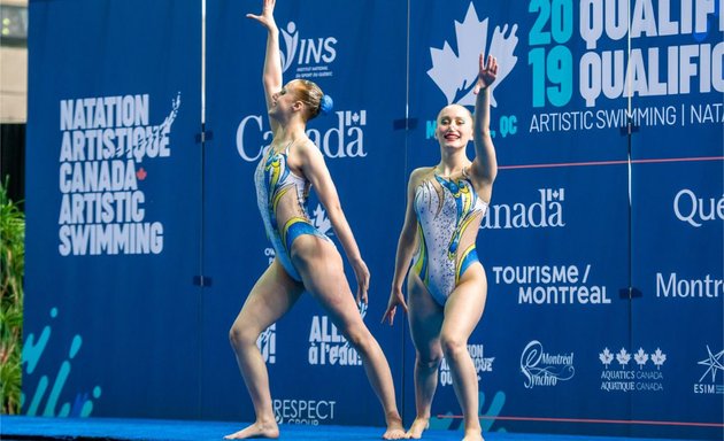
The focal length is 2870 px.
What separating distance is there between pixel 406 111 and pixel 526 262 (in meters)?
1.38

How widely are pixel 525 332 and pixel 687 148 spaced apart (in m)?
1.58

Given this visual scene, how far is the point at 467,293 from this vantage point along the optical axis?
1369 cm

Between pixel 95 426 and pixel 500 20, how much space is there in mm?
3442

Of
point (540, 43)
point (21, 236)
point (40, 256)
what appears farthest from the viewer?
point (21, 236)

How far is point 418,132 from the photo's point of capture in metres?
17.4

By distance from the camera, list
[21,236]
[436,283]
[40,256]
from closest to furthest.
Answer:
[436,283] → [40,256] → [21,236]

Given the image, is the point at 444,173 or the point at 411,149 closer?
the point at 444,173

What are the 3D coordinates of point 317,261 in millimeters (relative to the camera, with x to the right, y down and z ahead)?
(-219, 202, 14195)

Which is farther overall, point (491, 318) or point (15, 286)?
point (15, 286)

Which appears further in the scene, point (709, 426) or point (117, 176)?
point (117, 176)

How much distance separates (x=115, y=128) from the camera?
1958cm

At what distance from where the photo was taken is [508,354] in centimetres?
1681

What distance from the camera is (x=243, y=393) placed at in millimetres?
18500

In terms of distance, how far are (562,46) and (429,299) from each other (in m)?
2.88

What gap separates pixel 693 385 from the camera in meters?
15.8

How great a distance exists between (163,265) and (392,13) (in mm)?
2633

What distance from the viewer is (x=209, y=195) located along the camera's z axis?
1880 cm

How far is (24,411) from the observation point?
20.1 m

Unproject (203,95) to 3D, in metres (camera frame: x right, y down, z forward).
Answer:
(-1.04, -0.82, 18.91)

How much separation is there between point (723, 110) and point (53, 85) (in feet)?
20.0

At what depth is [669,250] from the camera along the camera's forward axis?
1594 centimetres

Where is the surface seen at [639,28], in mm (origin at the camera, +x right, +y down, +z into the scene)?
(1571, -1090, 16234)
